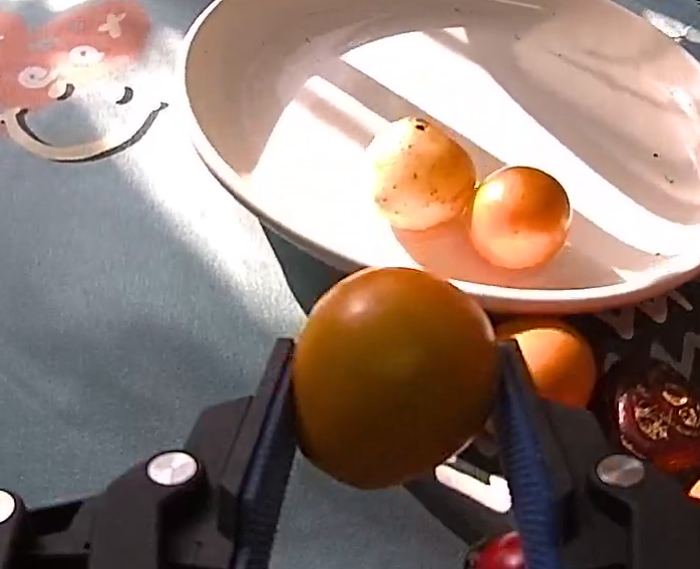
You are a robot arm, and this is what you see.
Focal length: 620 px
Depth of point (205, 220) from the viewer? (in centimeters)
Approximately 22.5 centimeters.
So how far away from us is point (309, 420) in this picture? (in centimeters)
Its depth is about 10.5 centimeters.
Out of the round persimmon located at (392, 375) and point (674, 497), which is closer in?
Point (674, 497) is the nearer one.
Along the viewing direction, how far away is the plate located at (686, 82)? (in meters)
Somewhere near 0.270 meters.
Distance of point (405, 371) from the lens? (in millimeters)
The camera is 99 millimeters from point (405, 371).
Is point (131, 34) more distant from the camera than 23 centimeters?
Yes
